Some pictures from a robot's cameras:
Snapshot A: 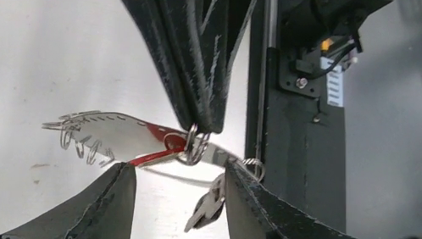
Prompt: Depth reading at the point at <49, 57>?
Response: 39.1 cm

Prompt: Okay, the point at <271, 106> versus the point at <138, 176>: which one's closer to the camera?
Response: The point at <138, 176>

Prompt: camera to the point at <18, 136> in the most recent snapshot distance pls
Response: 35.7 cm

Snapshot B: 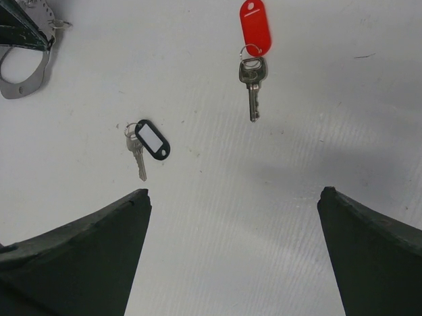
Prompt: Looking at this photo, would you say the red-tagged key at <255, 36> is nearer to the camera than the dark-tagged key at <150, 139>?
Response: Yes

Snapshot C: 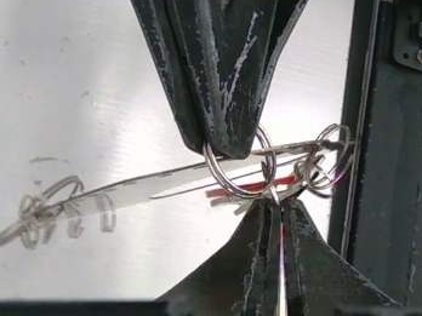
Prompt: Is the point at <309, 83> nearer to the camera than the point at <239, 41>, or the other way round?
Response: The point at <239, 41>

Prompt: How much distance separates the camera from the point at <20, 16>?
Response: 39.7 cm

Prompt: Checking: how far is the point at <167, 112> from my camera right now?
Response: 41.8 cm

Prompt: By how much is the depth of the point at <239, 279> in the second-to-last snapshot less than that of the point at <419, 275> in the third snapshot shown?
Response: 20.8 cm

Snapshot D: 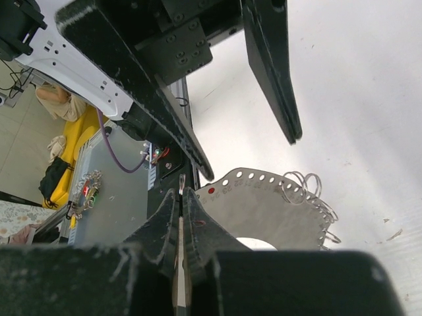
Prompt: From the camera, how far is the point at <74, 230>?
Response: 79.6 cm

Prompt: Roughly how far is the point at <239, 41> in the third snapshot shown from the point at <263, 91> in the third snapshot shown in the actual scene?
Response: 1.7 cm

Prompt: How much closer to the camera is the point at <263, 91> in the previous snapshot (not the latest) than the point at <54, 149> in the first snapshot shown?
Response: 23.1 cm

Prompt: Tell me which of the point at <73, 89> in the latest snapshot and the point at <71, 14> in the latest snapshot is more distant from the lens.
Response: The point at <73, 89> in the latest snapshot

